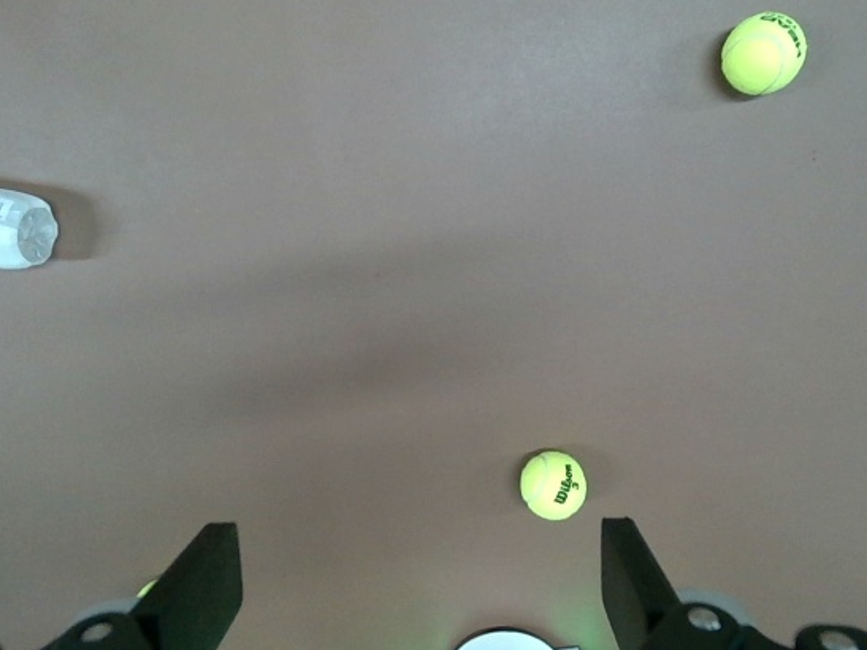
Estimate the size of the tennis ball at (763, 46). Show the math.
Physical size: about 6.7 cm
Edges: (763, 13), (763, 94)
Size in pixels = 94 - 13 = 81 px
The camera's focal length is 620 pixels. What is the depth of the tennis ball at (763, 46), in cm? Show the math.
Depth = focal length * physical size / size in pixels = 620 * 6.7 / 81 = 51.3 cm
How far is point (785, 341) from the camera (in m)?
0.637
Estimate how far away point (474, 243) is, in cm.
61.9
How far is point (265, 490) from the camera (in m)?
0.695
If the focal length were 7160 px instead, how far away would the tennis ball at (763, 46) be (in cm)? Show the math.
Depth = focal length * physical size / size in pixels = 7160 * 6.7 / 81 = 592.2 cm
